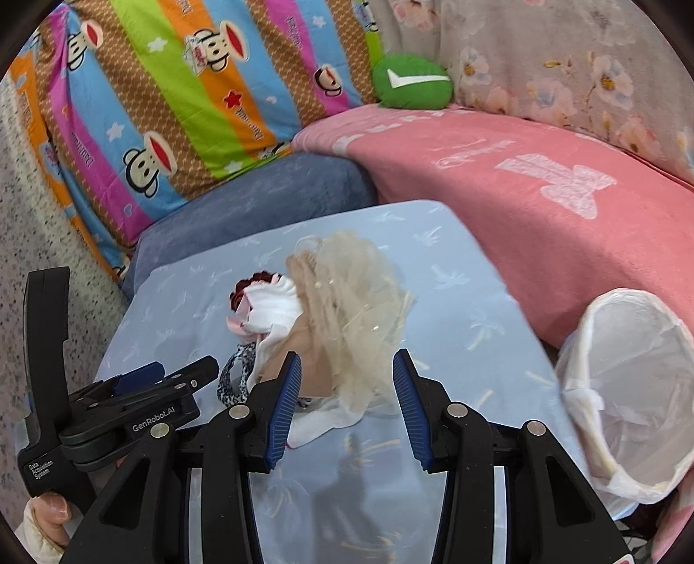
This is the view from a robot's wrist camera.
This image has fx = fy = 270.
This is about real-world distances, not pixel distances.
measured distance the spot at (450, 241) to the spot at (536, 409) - 25.2 centimeters
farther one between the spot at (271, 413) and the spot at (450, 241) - the spot at (450, 241)
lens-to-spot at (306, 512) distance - 15.5 centimeters
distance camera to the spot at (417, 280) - 32.0 centimeters
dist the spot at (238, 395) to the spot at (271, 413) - 18.8 centimeters
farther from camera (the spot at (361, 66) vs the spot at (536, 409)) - the spot at (361, 66)
